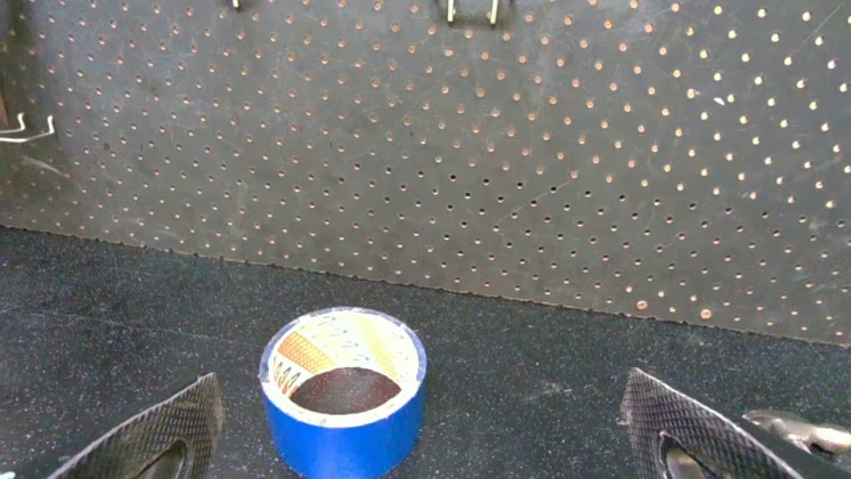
Q: If the robot picked up the pegboard at pixel (577, 157), would it need to carry it left or right to reach the tape roll?
A: Left
Q: In image coordinates, must the tape roll move up or down to reach the pegboard at pixel (577, 157)?
A: Up
